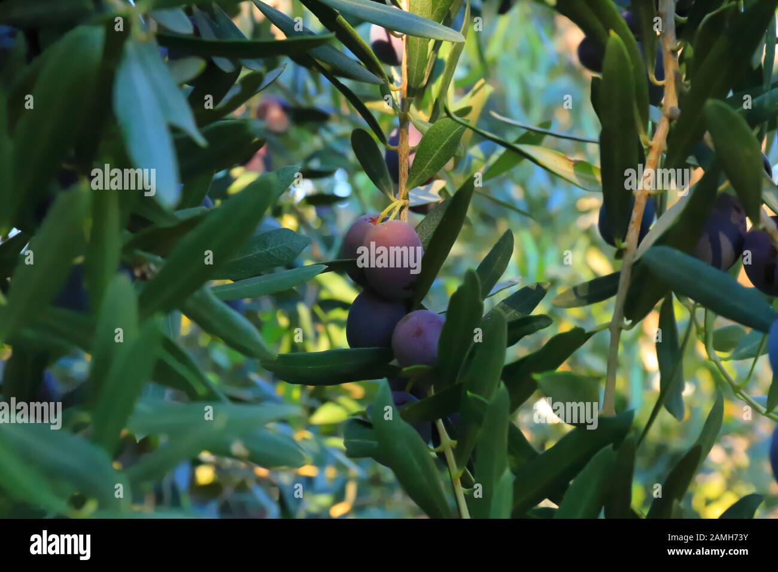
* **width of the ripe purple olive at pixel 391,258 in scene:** 0.016 m
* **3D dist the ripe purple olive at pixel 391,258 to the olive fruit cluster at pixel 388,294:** 0.012 m
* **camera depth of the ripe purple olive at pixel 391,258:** 0.301 m
